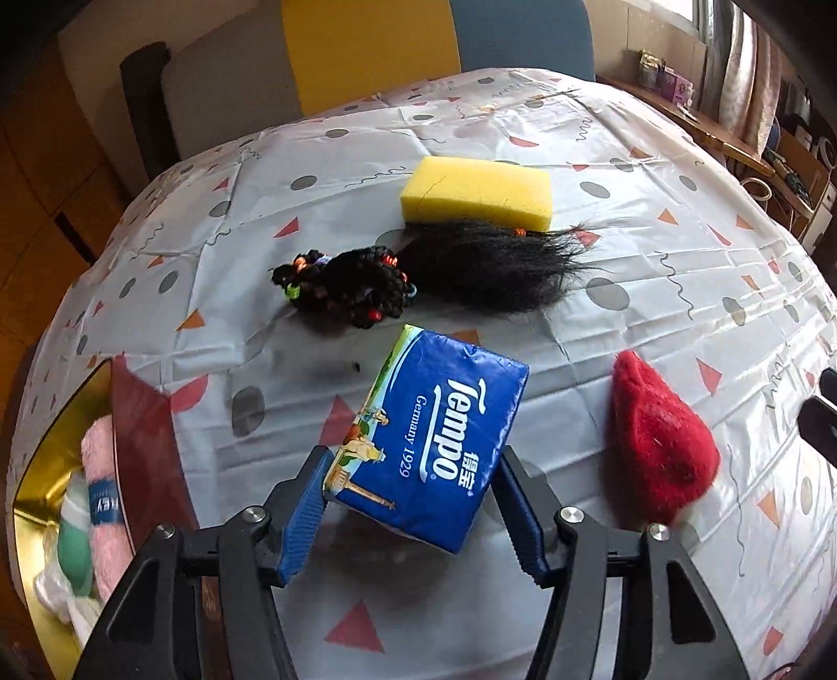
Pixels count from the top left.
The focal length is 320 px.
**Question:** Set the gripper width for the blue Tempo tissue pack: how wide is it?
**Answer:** Best guess: 51 mm.

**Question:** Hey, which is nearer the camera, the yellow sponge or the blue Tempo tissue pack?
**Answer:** The blue Tempo tissue pack, it seems.

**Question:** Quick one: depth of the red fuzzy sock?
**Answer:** The red fuzzy sock sits about 105 mm away.

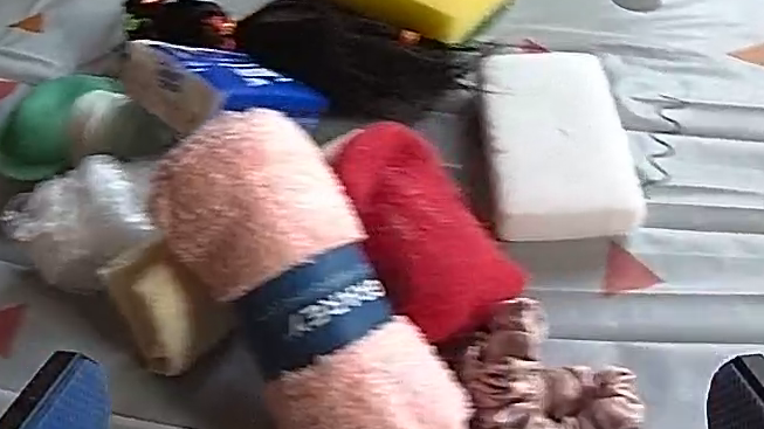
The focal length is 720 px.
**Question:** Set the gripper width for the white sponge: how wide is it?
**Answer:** Best guess: 62 mm.

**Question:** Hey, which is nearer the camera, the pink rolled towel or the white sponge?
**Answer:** The pink rolled towel, it seems.

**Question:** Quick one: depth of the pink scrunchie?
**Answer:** The pink scrunchie sits about 209 mm away.

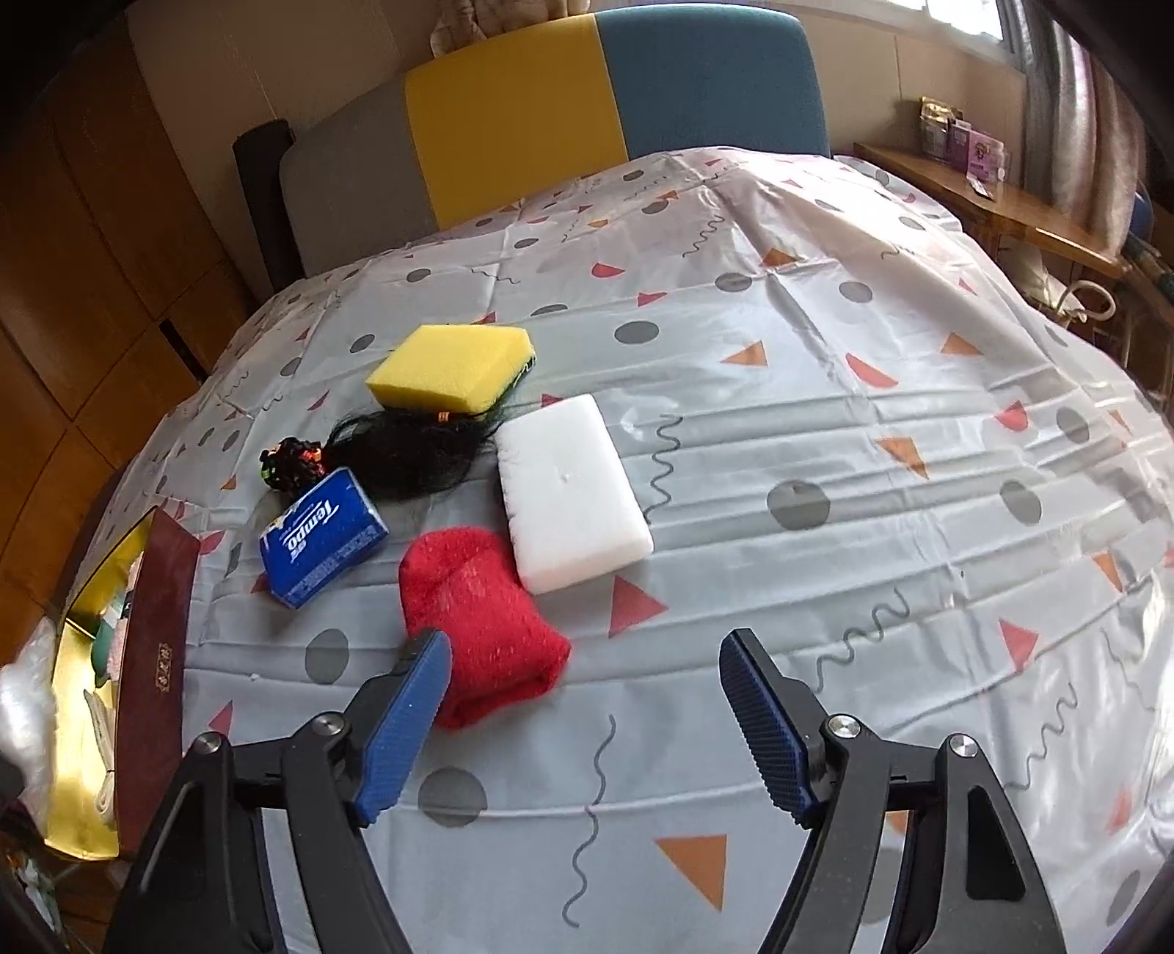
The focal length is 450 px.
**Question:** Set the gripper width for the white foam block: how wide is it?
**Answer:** Best guess: 57 mm.

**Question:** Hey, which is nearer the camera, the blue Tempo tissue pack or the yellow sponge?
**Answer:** The blue Tempo tissue pack, it seems.

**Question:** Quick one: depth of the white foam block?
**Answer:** The white foam block sits about 201 mm away.

